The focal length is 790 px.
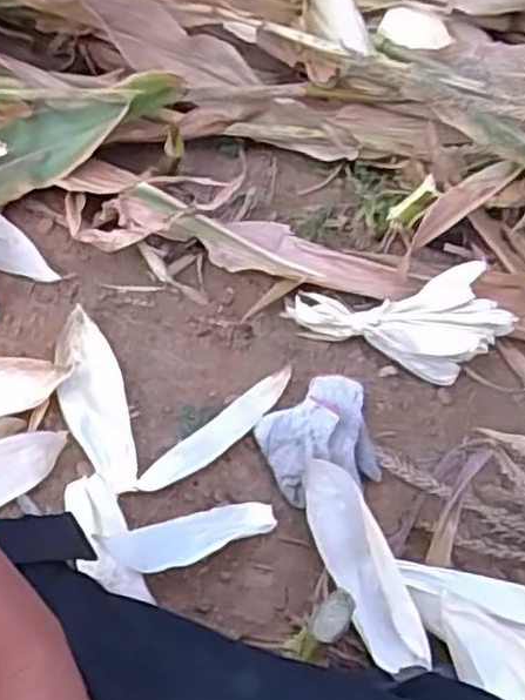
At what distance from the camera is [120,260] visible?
3.457ft

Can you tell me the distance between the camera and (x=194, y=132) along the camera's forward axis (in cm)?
112.1

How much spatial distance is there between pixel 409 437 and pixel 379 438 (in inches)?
1.48

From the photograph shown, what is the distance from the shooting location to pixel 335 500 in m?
0.802

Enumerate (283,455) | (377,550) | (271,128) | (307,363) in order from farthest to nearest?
(271,128)
(307,363)
(283,455)
(377,550)

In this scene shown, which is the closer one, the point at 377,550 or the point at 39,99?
the point at 377,550

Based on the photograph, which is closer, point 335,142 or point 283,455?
point 283,455

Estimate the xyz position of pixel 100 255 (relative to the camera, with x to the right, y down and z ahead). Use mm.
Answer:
(-219, -128, 1055)

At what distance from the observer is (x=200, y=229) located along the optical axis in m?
1.031

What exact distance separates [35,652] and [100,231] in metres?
0.771

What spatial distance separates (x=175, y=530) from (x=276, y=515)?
0.389 feet

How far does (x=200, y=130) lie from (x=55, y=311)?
34.2 cm

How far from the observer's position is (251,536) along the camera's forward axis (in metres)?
0.843

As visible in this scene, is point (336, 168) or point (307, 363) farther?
point (336, 168)

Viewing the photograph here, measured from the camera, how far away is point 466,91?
1.010 metres

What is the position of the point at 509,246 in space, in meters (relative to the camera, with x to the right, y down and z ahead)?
(0.344, -0.145, 1.116)

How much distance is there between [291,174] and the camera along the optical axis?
1.184 metres

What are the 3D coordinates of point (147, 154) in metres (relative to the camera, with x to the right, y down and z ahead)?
(-0.166, -0.281, 1.125)

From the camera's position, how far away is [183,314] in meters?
1.028

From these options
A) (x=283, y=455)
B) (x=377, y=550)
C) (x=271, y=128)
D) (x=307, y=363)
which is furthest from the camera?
(x=271, y=128)

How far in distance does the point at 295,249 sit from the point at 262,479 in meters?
0.337

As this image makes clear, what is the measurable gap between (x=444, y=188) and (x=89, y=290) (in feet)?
1.604

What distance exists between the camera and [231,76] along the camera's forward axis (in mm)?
1103
